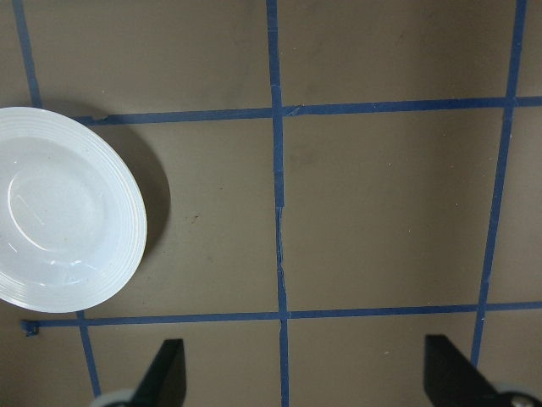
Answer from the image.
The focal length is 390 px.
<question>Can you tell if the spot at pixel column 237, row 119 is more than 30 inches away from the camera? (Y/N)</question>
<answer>N.</answer>
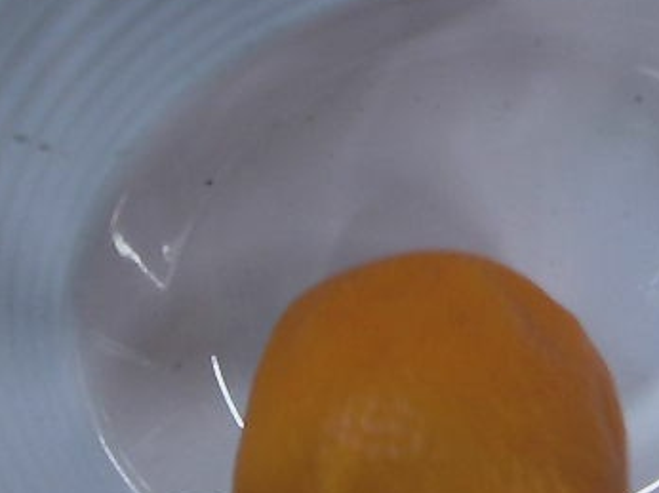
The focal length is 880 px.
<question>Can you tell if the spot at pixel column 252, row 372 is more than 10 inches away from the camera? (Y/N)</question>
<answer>N.</answer>
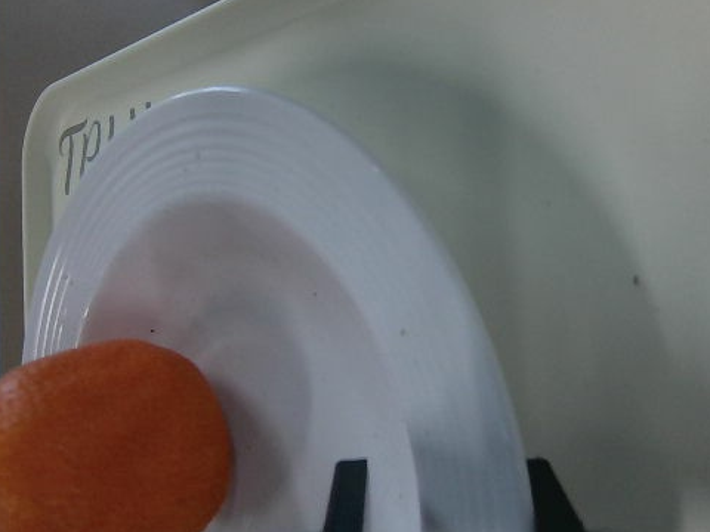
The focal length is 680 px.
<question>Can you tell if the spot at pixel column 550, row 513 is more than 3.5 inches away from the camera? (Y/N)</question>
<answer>Y.</answer>
